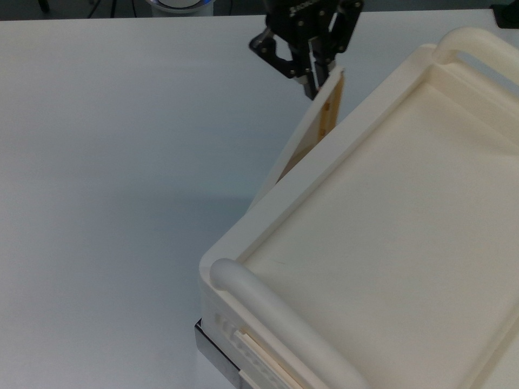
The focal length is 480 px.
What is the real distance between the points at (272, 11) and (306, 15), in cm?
4.0
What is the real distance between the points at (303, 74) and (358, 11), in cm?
8.8
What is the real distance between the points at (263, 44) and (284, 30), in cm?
2.6
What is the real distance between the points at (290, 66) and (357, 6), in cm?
9.5
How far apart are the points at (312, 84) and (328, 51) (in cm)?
4.0
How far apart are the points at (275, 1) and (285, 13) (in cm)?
2.0
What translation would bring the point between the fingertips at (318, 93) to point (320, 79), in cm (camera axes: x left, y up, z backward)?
0.0, 1.5, 0.9
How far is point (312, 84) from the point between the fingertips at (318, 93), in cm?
2.7
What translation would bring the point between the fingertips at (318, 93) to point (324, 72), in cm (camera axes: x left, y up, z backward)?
-0.1, 1.8, 2.7
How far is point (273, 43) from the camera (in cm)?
52.4
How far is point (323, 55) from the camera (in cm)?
54.5
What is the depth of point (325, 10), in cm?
50.7
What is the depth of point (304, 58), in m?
0.538
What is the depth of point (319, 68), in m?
0.565
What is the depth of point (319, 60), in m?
0.559
